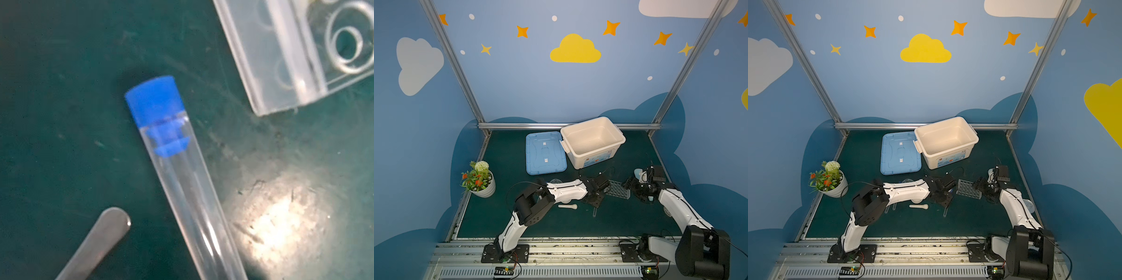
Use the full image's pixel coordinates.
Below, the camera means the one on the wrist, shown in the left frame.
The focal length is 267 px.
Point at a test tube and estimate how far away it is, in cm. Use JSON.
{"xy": [199, 216], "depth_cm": 9.6}
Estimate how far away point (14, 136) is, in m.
0.084
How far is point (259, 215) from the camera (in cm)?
10.1
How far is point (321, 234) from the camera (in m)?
0.106
